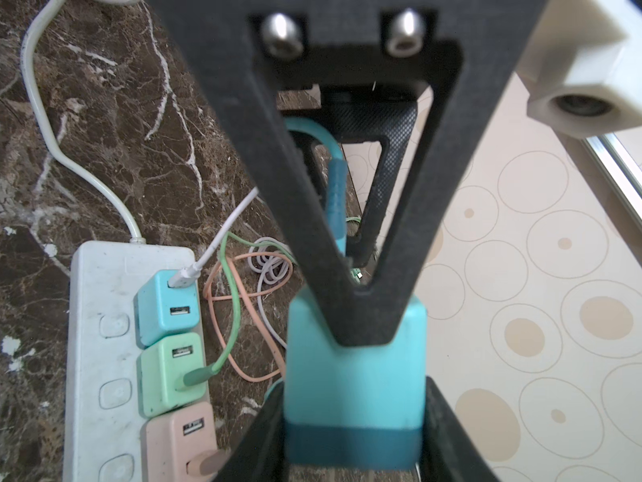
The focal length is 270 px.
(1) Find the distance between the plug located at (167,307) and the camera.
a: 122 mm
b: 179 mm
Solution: b
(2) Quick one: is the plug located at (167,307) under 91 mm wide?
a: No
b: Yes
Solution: b
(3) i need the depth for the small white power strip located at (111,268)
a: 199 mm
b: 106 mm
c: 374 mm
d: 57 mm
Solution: a
